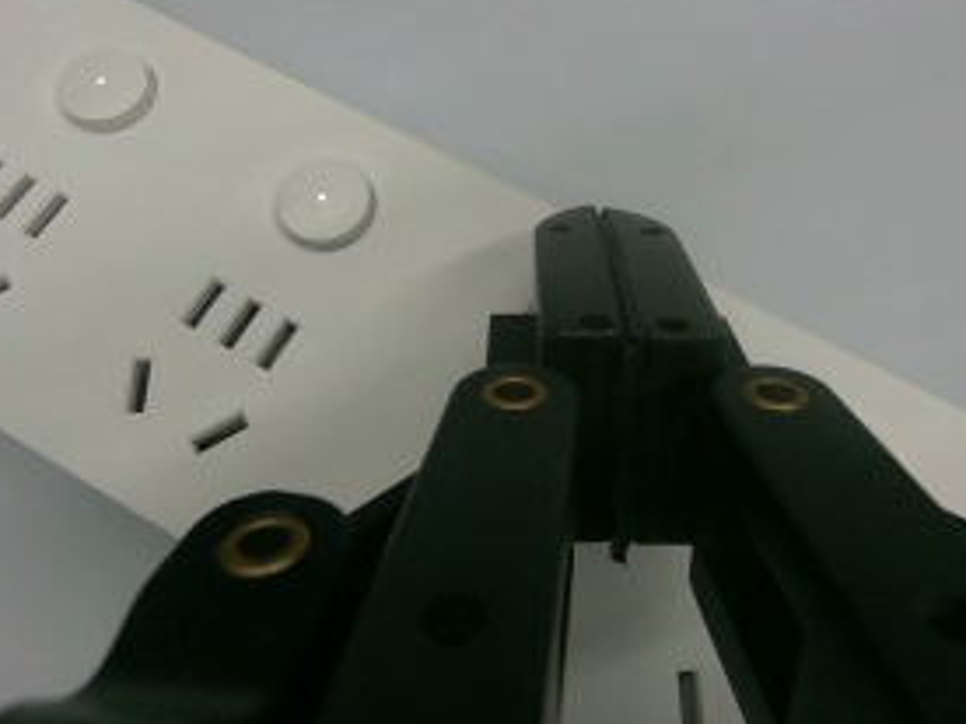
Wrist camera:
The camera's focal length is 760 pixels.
Is the button @ (106,82)'s pixel x-coordinate greater than half the image width? -> no
From which side should air be blown at the power strip to move it toward the photo's middle, right or left? -> left
If this photo were cropped to just its left half, would most of the power strip survive the crop? -> yes
